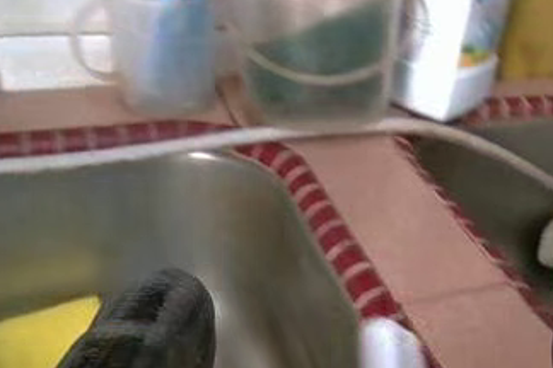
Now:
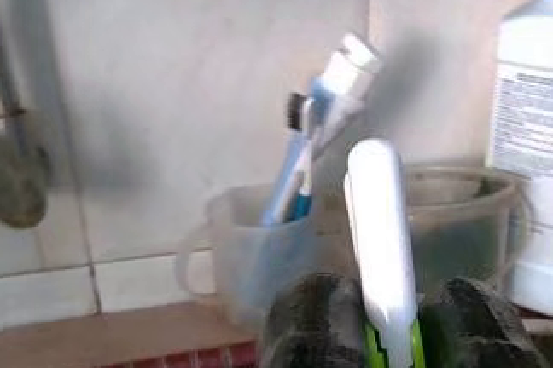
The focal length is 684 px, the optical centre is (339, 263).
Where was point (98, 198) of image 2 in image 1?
out of view
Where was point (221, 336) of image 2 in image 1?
[116, 116]
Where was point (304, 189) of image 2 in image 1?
out of view
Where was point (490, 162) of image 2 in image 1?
out of view
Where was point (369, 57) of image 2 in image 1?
out of view
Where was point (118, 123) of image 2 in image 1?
out of view
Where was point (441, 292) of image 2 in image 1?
on the gripper
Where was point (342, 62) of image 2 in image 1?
out of view
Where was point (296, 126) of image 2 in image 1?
out of view
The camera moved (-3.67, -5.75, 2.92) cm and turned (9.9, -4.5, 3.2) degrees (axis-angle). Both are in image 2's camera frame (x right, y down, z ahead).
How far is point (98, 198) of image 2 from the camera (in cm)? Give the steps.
In image 1: out of view, so can't triangulate
Estimated depth ≈ 43.2 cm
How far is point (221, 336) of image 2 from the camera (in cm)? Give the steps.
In image 1: (116, 116)
Lens distortion: small
Without the rotation = (116, 116) rotated by (-9.9, 4.5, -3.2) degrees = (174, 249)
Parallax in y = 249 - 336 = -87 px
Pixels from centre = 249 - 263 = -14 px
Depth = (focal length * move down - pixels from centre * move ahead) / parallax = (684 * (-5.75) - (-14) * 2.92) / (-87) = (-3933 - (-40.88)) / (-87) = -3892.12 / (-87) = 44.7 cm
